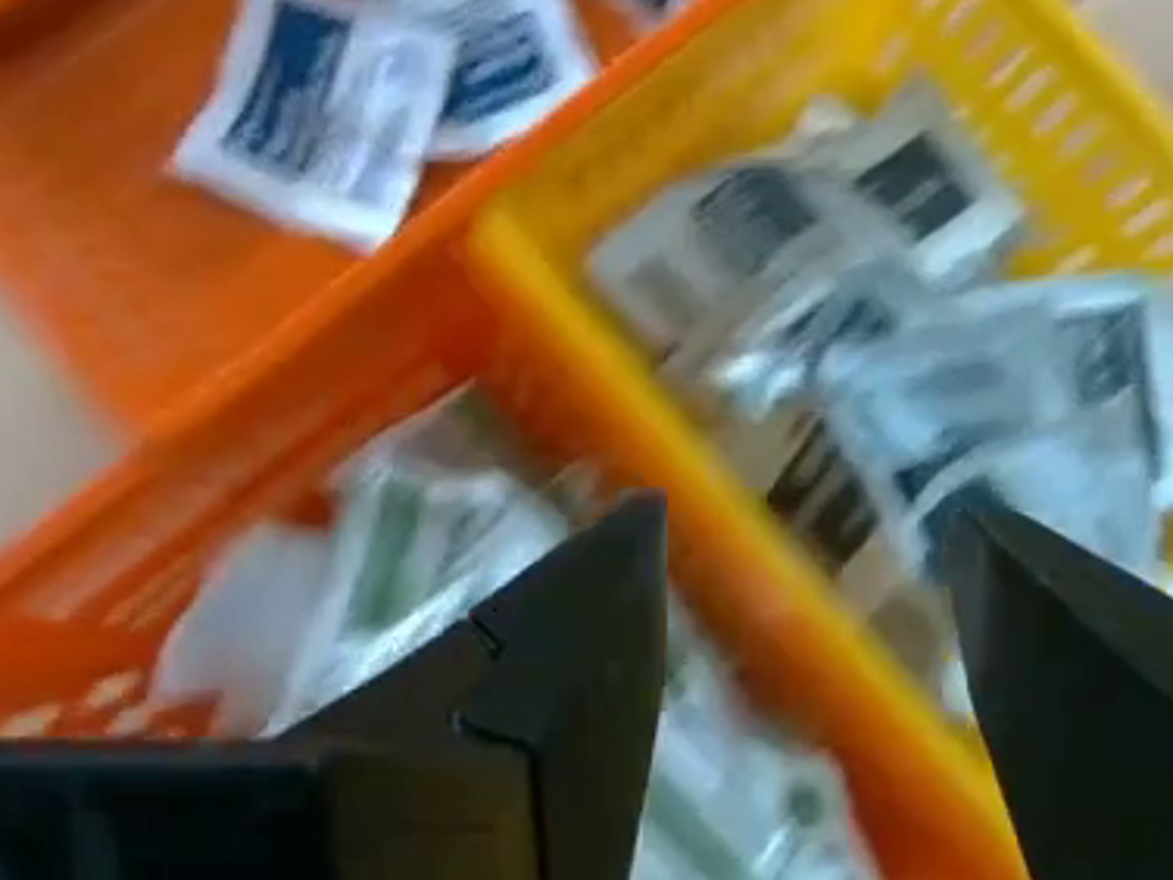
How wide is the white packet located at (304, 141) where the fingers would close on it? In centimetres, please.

~4.9 cm.

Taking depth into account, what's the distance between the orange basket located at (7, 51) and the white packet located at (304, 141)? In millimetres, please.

~62 mm.

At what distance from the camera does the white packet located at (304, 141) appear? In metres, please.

~0.219 m.

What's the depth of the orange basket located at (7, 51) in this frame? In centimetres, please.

~20.9 cm.

